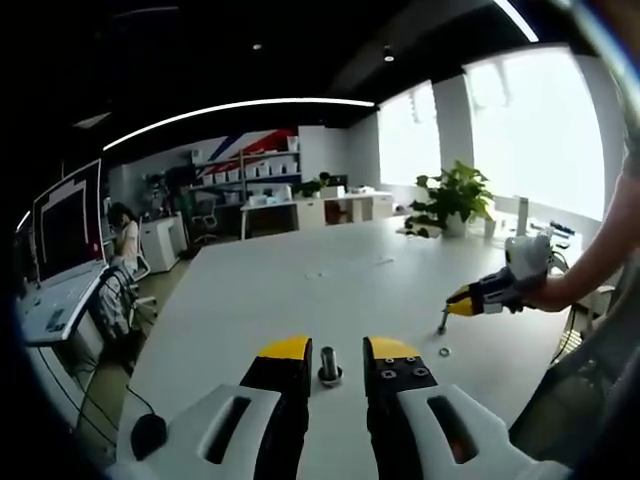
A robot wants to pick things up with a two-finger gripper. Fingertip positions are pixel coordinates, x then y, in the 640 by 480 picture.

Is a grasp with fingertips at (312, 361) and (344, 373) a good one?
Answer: Yes

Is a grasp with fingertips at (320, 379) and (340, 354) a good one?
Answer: Yes

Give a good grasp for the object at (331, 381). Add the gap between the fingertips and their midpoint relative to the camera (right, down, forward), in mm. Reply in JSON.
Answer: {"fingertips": [[314, 368], [344, 365]], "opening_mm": 40, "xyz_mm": [-6, 162, 249]}

